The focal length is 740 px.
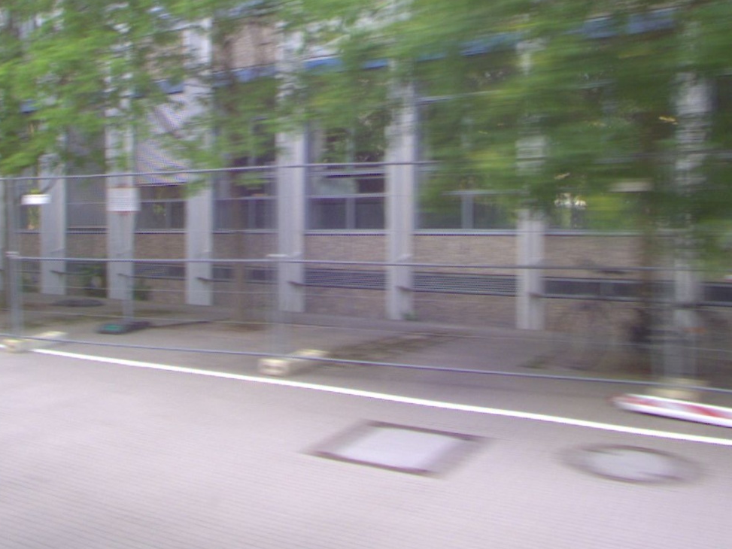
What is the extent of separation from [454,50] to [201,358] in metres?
4.28

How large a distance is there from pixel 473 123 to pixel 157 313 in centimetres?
749

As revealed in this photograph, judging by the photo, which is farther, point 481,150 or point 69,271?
point 69,271

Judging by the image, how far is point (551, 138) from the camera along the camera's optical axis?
5.31m

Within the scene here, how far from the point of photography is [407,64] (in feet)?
21.1

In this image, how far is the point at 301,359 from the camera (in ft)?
24.0

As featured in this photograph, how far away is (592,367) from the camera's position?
8170mm

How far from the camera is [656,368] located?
7830 millimetres

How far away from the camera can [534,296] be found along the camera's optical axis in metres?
14.2

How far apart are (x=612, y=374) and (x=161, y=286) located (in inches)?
542

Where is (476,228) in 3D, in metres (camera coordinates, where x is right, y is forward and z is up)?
(2.19, 14.81, 0.89)

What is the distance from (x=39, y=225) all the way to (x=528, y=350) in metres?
17.1

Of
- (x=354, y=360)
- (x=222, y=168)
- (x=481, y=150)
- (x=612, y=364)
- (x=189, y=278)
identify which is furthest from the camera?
(x=189, y=278)

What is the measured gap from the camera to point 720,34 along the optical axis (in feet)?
16.3

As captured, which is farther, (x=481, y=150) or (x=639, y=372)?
(x=639, y=372)

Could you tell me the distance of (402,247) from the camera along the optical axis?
603 inches

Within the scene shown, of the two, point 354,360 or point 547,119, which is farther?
point 354,360

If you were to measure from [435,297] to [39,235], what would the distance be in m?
12.6

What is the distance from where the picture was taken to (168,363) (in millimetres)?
7681

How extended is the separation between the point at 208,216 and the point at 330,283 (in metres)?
3.82

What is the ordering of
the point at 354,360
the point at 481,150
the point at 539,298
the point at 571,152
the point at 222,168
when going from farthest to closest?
the point at 539,298, the point at 222,168, the point at 354,360, the point at 481,150, the point at 571,152

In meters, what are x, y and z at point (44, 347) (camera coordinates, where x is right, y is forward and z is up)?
(-3.83, 8.62, -0.84)

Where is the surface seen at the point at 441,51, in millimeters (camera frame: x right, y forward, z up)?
(568, 5598, 1637)
